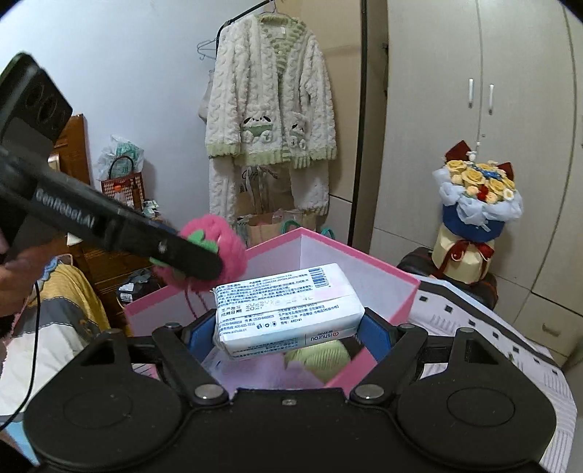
The white tissue pack seen at (284, 305) or the spot at (177, 173), farther from camera?
[a] the spot at (177, 173)
[b] the white tissue pack seen at (284, 305)
[a]
Calculate the distance from the spot at (303, 224) to the white tissue pack seen at (284, 305).
[a] 112.8 cm
[b] 339.9 cm
[c] 590.1 cm
[d] 195.8 cm
[a]
Tell me how far into the scene the spot at (236, 173) sits, measured from the camera.
[a] 105.6 cm
[b] 50.6 cm
[a]
Is distance camera to the spot at (187, 83) smaller than 200 cm?
[a] Yes
[b] No
[a]
Figure out the depth difference between the spot at (171, 190) and the closer spot at (303, 224)
[a] 7.3 cm
[b] 11.7 cm
[c] 18.8 cm
[c]
